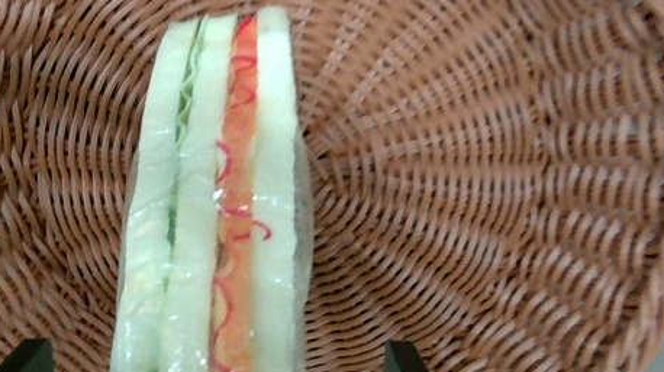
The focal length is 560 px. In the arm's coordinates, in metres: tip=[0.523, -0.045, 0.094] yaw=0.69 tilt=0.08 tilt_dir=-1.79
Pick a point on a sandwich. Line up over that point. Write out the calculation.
Sandwich: at (215, 294)
Where the gripper would land: (223, 349)
Offset right in the picture ≈ -0.001 m
Offset up in the picture ≈ 0.021 m
Picture right, in the arm's axes = (cos(yaw), sin(yaw)) = (cos(0.69), sin(0.69)) = (0.771, 0.637)
Picture up, in the arm's axes = (-sin(yaw), cos(yaw)) = (-0.637, 0.771)
Move = offset right * picture right + offset up * picture up = -0.001 * (0.771, 0.637) + 0.021 * (-0.637, 0.771) = (-0.014, 0.016) m
New position = tip + move = (0.523, -0.045) + (-0.014, 0.016) = (0.509, -0.029) m
Distance to move = sqrt((-0.014)^2 + 0.016^2) = 0.021 m
Lined up before the move (within 0.02 m)? 0.021 >= 0.02, so no
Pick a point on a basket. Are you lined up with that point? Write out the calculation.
Basket: at (493, 104)
Where the gripper would land: (223, 349)
Offset right in the picture ≈ 0.098 m
Offset up in the picture ≈ 0.063 m
Picture right, in the arm's axes = (cos(yaw), sin(yaw)) = (cos(0.69), sin(0.69)) = (0.771, 0.637)
Picture up, in the arm's axes = (-sin(yaw), cos(yaw)) = (-0.637, 0.771)
Move = offset right * picture right + offset up * picture up = 0.098 * (0.771, 0.637) + 0.063 * (-0.637, 0.771) = (0.035, 0.111) m
New position = tip + move = (0.523, -0.045) + (0.035, 0.111) = (0.558, 0.066) m
Distance to move = sqrt(0.035^2 + 0.111^2) = 0.116 m
Lined up (within 0.02 m)? 0.116 >= 0.02, so no
